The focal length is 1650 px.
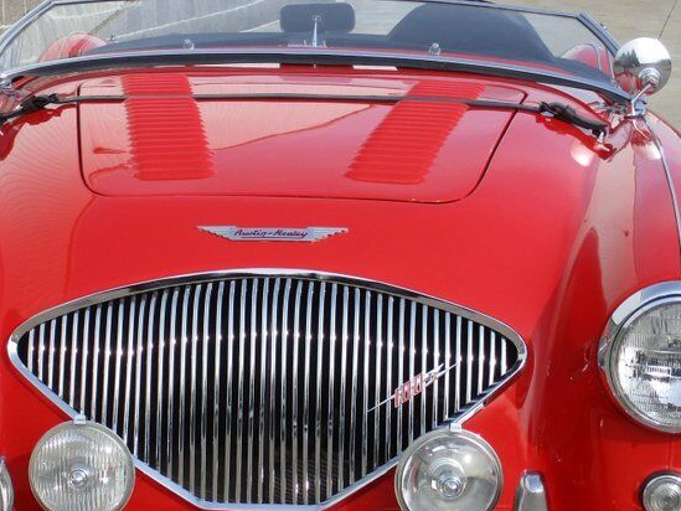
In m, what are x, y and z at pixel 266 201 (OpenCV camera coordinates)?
(-0.13, -0.10, 2.99)

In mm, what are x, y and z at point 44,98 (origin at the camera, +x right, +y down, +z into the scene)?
(-664, -352, 3692)

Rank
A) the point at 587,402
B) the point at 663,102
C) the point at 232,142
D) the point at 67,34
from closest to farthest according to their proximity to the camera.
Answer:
the point at 587,402 → the point at 232,142 → the point at 67,34 → the point at 663,102

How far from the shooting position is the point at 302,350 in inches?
110

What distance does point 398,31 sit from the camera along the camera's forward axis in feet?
14.5

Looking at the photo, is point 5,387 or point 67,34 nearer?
point 5,387

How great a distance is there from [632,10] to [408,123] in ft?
50.6

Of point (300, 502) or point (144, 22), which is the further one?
point (144, 22)

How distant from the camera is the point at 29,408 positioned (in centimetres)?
280

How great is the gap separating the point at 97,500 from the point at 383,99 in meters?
1.31

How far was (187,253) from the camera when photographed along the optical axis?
9.38 feet

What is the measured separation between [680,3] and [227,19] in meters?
15.5

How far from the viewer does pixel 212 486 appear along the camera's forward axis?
2.78m

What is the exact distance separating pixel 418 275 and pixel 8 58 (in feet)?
5.82

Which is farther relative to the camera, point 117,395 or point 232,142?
point 232,142

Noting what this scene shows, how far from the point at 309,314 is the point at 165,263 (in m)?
0.27

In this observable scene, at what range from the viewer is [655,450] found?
9.06 ft

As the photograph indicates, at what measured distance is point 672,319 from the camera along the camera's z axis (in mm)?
2747

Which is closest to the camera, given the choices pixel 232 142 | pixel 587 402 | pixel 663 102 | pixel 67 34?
pixel 587 402

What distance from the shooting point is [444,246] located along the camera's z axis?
2903 mm

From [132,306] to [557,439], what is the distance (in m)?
0.76

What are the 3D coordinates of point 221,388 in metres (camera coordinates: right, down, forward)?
(-0.20, 0.23, 2.78)

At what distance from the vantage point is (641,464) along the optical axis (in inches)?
109
